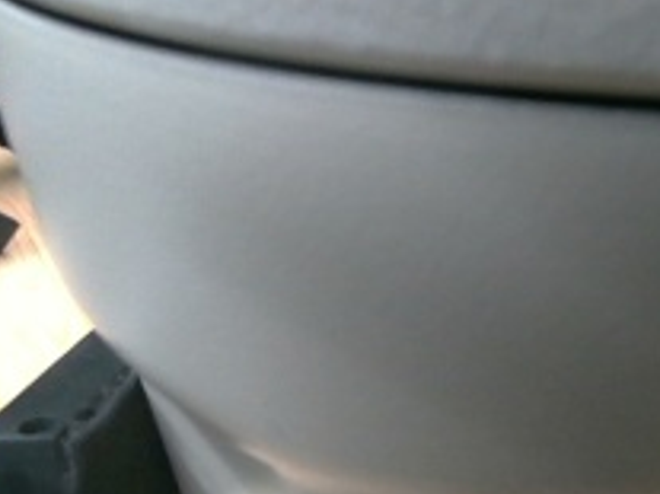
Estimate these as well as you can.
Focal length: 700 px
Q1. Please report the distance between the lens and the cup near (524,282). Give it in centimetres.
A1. Roughly 4.0 cm.

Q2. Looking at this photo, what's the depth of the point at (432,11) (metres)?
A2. Roughly 0.035 m.

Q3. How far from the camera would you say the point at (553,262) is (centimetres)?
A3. Roughly 3.9 cm.

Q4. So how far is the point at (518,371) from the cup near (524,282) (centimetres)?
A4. Roughly 0.7 cm.

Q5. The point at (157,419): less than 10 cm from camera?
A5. Yep.

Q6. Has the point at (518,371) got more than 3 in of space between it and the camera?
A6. Nope.

